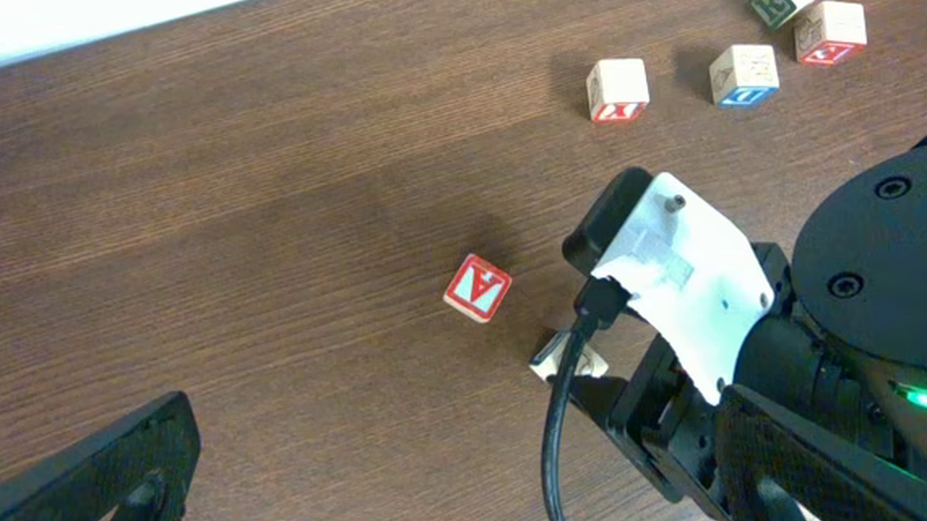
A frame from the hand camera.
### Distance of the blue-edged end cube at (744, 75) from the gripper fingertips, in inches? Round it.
14in

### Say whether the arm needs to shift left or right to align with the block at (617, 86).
right

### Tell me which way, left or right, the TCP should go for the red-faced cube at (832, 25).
right

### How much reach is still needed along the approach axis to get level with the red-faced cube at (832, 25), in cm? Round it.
32cm

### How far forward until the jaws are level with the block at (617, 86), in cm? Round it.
28cm

